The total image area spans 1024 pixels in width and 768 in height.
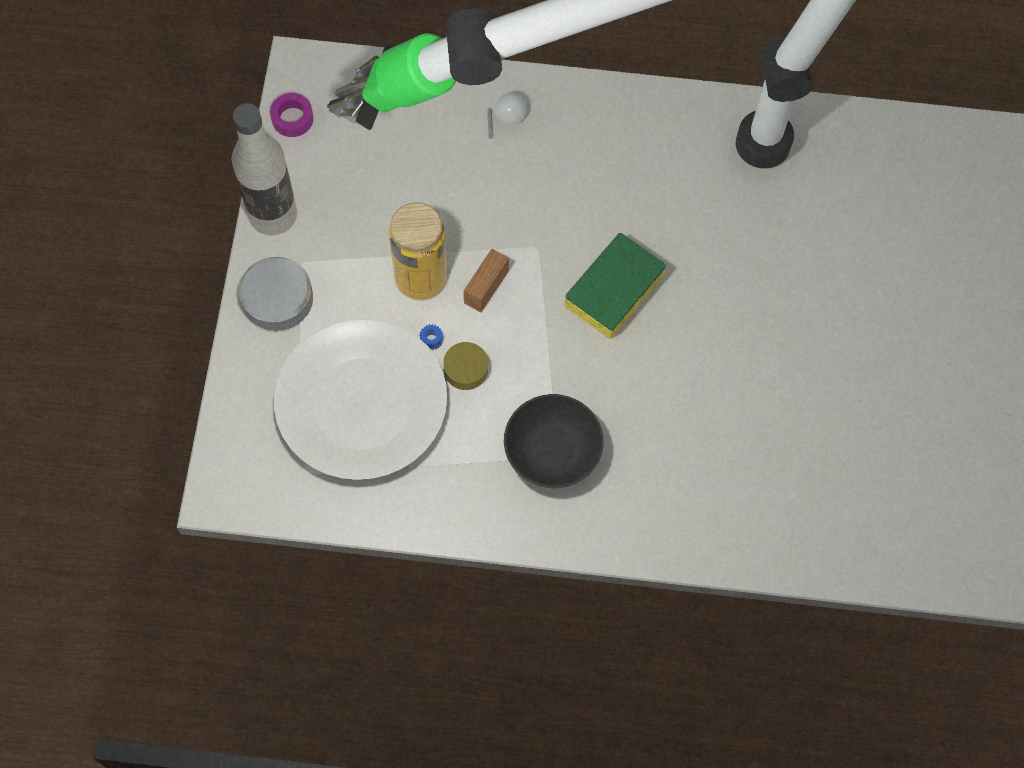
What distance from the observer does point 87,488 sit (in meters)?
2.822

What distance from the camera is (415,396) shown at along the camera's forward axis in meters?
1.897

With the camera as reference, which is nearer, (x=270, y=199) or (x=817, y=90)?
(x=270, y=199)

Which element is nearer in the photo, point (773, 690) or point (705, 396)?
point (705, 396)

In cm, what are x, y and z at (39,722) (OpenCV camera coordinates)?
(-77.8, 55.7, 267.3)

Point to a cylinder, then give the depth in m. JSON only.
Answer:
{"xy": [465, 366], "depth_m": 1.896}

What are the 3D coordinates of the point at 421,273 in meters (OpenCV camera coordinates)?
(-0.105, -0.128, 1.876)

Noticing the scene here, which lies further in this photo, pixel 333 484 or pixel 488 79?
pixel 333 484

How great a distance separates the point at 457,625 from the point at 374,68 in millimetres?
1234

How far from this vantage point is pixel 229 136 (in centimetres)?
308.2

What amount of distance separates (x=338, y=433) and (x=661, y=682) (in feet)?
3.415

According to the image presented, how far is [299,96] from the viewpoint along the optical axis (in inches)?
79.92

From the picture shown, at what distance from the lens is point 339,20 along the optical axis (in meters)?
3.180

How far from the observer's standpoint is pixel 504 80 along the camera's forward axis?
6.773ft

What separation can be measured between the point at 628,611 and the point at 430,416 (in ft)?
3.240

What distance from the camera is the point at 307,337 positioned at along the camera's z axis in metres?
1.903

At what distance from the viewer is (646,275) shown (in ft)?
6.338

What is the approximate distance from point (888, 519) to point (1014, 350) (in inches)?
10.61
